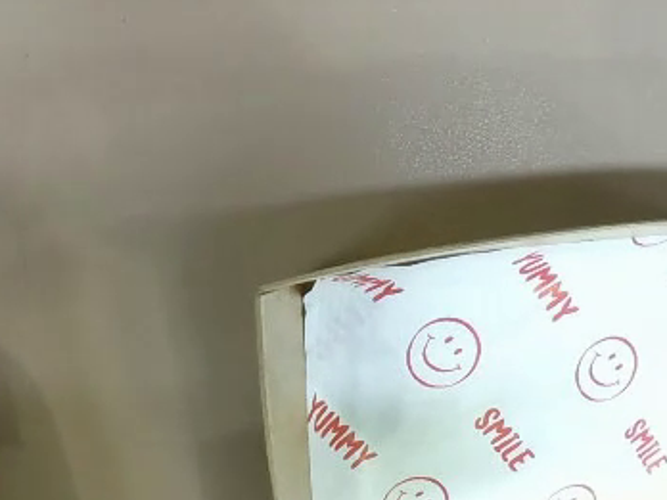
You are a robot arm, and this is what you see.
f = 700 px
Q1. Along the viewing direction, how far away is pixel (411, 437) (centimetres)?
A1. 16.3 centimeters

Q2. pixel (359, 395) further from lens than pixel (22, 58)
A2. yes

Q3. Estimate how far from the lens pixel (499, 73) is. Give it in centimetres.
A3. 14.4 centimeters

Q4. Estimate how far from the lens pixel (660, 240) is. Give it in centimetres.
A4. 15.1 centimeters

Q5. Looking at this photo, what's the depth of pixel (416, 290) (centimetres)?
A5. 15.2 centimeters

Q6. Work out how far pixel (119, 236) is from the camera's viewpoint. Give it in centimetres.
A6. 14.4 centimeters

